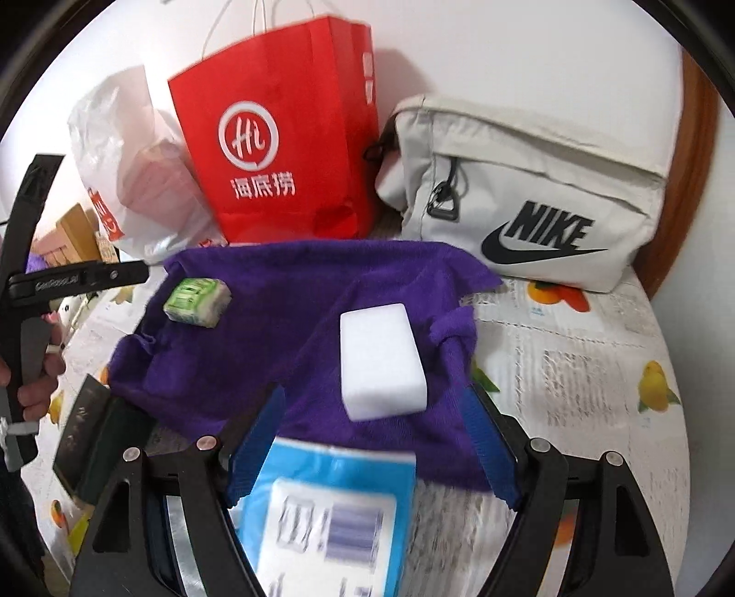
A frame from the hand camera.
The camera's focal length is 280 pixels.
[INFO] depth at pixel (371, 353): 0.188 m
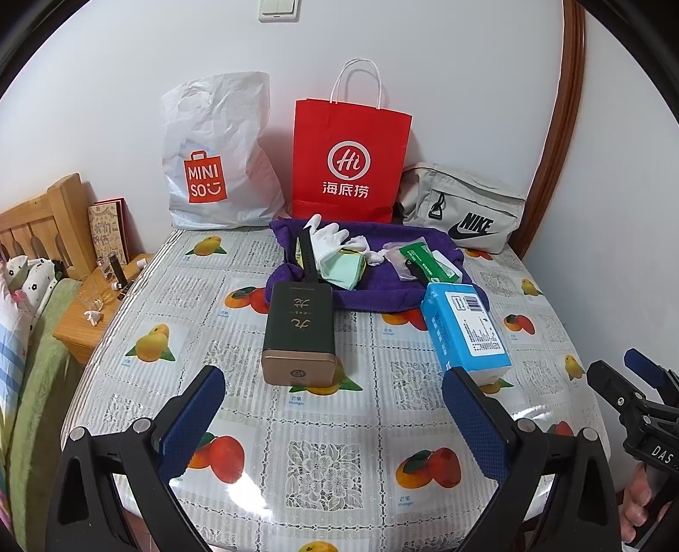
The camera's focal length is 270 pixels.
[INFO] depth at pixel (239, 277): 0.429 m
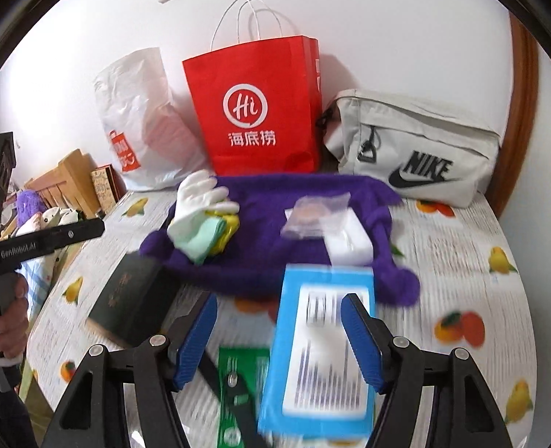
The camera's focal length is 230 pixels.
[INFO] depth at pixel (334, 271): 0.208 m
